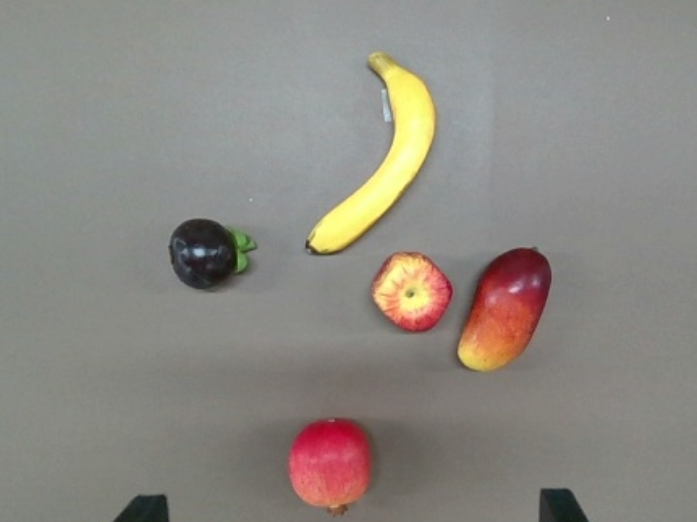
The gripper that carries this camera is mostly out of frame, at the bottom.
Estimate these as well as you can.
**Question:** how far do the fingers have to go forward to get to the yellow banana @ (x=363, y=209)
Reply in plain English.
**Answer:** The fingertips would come level with the yellow banana @ (x=363, y=209) after a forward move of 403 mm.

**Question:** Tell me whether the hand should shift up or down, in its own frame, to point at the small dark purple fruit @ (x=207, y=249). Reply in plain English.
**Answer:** In the gripper's own frame, pointing straight at the small dark purple fruit @ (x=207, y=249) requires the gripper to move up.

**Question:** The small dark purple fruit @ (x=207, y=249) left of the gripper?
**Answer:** Yes

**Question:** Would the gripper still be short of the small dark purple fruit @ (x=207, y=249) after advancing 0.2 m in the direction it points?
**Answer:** Yes

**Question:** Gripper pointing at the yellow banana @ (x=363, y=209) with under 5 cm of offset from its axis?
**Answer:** No

